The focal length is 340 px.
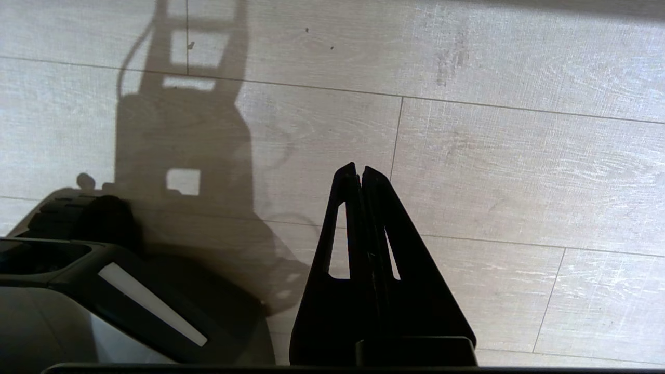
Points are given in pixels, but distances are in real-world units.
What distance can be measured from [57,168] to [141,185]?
12.1 centimetres

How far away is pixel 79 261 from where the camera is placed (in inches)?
11.23

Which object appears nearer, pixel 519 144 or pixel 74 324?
pixel 74 324

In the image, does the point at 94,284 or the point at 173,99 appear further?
the point at 173,99

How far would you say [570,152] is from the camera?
464 mm

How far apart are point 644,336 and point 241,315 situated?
67.0 centimetres

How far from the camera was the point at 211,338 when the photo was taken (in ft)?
1.079

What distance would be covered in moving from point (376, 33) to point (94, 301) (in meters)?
0.410

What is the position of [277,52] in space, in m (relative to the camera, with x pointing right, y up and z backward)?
(-0.071, 0.178, -0.434)

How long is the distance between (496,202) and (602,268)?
220 millimetres

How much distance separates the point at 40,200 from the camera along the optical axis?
1.617 ft

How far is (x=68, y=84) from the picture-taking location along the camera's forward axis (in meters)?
0.446

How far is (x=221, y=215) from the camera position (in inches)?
19.66

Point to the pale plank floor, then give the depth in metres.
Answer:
(519,171), 0.472 metres

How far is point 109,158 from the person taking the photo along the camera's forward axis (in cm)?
47.5

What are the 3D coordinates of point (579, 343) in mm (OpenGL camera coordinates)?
(425, -265, -563)

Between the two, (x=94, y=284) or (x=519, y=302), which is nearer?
(x=94, y=284)

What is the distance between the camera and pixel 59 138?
0.467 m
